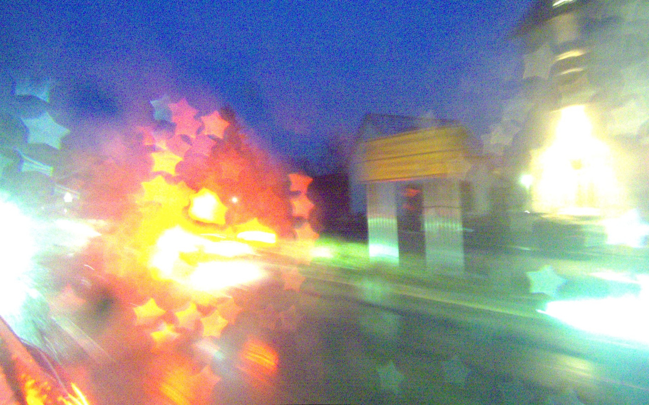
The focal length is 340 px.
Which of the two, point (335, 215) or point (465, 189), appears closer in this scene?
point (465, 189)

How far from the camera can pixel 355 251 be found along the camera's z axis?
762 centimetres

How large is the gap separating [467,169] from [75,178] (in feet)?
151

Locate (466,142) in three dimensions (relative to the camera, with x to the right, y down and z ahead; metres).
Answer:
(2.56, -0.99, 5.86)

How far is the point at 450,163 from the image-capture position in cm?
602

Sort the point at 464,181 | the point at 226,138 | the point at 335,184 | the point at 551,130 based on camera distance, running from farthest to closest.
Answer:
the point at 226,138 → the point at 335,184 → the point at 551,130 → the point at 464,181

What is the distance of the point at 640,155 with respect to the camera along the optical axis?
11.8 m

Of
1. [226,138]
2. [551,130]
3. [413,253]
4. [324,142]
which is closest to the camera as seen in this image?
[413,253]

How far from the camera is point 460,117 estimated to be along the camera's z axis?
5.86 m

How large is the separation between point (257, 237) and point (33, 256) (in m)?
9.92

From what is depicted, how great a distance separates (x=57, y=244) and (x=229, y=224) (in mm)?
14442

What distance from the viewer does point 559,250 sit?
10.6 metres

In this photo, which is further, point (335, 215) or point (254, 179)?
point (254, 179)

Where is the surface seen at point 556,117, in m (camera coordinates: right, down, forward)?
(9.81, -3.36, 13.94)

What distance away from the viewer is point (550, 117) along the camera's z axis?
14146mm

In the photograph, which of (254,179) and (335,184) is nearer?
(335,184)

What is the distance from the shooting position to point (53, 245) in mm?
14561

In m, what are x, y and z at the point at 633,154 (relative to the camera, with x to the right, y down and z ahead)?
(11.10, -1.62, 11.93)

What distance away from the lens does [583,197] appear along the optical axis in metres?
13.5

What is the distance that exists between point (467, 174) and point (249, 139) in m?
63.2

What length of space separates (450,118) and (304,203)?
101 ft

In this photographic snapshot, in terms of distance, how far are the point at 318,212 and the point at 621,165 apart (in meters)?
23.9

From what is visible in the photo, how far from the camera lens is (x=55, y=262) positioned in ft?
31.2
